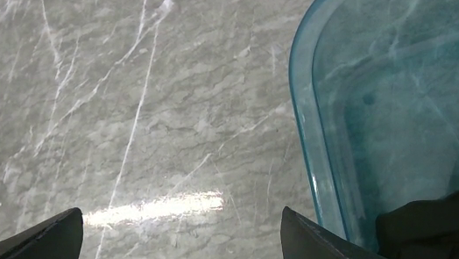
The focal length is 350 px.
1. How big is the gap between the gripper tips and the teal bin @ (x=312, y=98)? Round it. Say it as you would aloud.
Twelve centimetres.
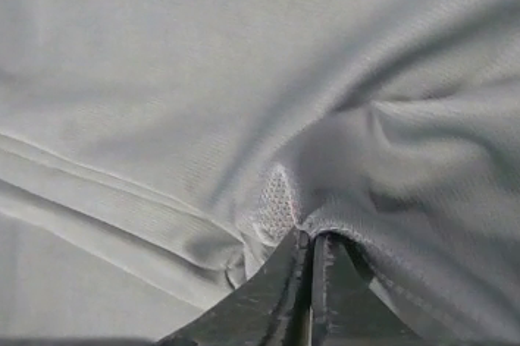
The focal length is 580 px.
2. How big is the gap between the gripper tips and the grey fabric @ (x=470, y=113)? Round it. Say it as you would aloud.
Six centimetres.
